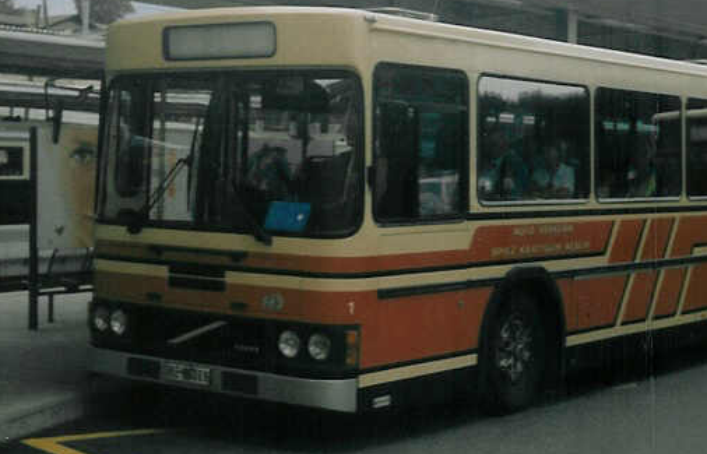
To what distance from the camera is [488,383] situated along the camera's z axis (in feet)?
29.7

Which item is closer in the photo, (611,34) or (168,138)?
(168,138)

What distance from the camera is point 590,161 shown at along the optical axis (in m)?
10.1

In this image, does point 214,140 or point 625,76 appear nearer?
point 214,140

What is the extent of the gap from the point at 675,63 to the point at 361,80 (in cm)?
447

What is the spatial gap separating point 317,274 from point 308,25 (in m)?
1.57

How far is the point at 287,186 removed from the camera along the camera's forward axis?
811 centimetres

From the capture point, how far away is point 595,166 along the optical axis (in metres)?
10.2

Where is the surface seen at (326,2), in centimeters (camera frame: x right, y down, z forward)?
(-39, -319, 1810)

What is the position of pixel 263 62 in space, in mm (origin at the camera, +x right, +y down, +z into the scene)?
(-579, -1059, 8235)

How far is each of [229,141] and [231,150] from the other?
58 mm

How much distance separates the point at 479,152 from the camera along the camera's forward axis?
8.88 m

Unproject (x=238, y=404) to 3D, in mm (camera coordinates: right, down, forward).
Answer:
(-876, 1348, 9893)

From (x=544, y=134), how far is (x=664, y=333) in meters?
2.63

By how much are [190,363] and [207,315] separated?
35 cm

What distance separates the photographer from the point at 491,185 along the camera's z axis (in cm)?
899

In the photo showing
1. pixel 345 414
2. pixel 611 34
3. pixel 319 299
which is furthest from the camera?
pixel 611 34

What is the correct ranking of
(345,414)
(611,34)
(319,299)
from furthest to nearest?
(611,34)
(345,414)
(319,299)

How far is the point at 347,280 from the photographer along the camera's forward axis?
7.92 meters

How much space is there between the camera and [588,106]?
33.1 ft

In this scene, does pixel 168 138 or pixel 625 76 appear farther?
pixel 625 76

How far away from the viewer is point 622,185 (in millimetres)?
10502

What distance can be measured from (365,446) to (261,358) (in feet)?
3.03
